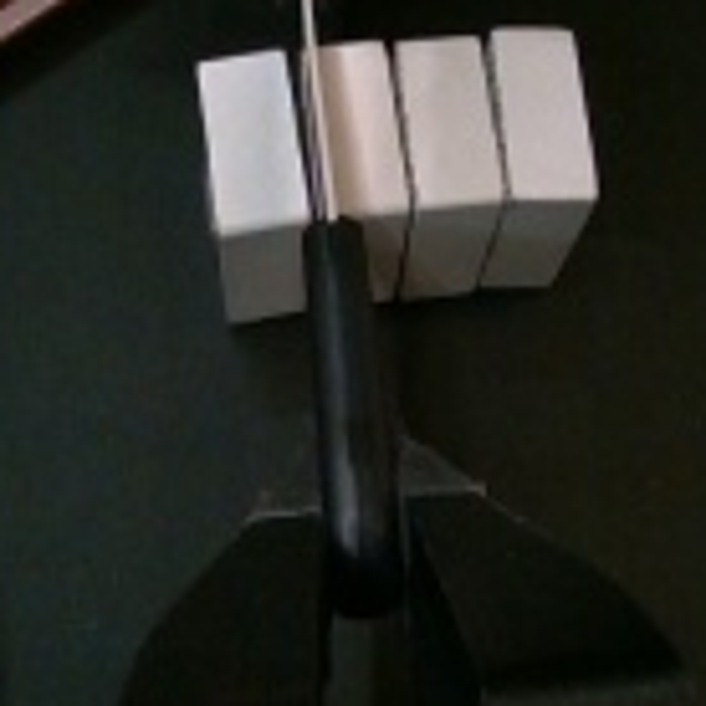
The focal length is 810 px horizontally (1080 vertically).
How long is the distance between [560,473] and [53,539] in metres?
0.14

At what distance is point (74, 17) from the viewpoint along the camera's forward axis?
26.5 cm

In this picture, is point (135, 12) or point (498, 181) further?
point (135, 12)

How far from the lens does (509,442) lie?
22.9 centimetres

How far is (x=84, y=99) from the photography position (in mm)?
256

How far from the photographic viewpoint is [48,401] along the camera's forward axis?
8.83 inches

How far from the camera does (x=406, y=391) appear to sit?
9.15 inches

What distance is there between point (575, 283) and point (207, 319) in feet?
0.37

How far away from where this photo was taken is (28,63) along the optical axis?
258 mm

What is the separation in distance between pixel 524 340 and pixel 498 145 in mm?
49

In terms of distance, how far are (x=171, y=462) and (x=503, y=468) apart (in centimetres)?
9.3

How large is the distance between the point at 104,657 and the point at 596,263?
16.6cm

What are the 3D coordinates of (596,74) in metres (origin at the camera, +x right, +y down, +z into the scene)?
(0.082, -0.071, 0.273)

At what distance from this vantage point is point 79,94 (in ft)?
0.84

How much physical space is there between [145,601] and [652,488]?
0.466 feet

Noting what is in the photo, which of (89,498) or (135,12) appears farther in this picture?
(135,12)

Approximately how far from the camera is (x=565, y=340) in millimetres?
240

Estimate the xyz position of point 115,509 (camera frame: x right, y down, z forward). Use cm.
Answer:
(-6.4, 3.2, 21.7)

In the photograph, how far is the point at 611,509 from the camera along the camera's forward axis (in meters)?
0.23

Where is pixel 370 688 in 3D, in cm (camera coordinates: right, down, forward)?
(0.5, 6.5, 20.7)
